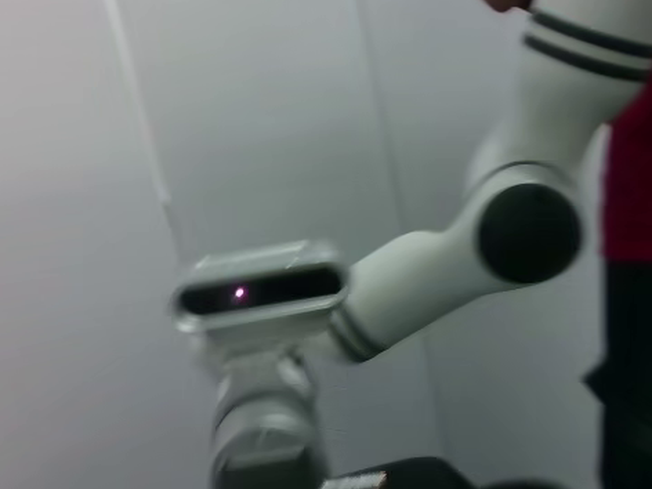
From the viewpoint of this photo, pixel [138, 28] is 32 inches away.
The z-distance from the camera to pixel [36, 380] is 33 inches.
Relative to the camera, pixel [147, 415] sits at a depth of 34 inches.
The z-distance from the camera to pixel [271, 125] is 34 inches.
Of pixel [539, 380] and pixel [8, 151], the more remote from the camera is pixel [539, 380].
